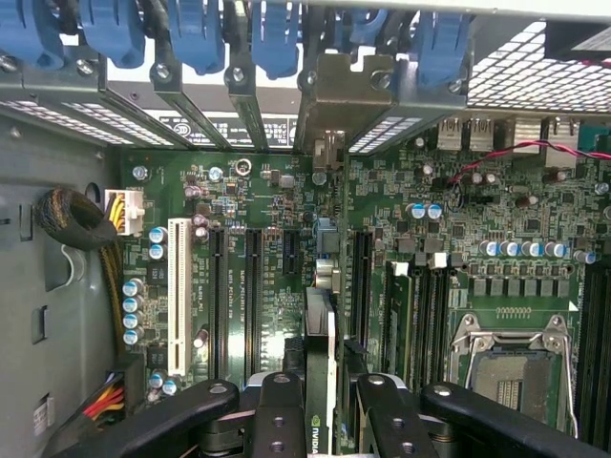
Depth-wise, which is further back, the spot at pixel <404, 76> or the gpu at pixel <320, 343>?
The gpu at pixel <320, 343>.
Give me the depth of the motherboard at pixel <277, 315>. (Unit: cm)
Approx. 21.8 cm.
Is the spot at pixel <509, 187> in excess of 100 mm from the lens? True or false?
True.
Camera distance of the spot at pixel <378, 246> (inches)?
Approx. 8.6 in.
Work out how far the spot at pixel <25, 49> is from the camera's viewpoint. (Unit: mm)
Approx. 90 mm.
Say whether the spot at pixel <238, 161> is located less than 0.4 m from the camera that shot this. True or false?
True.
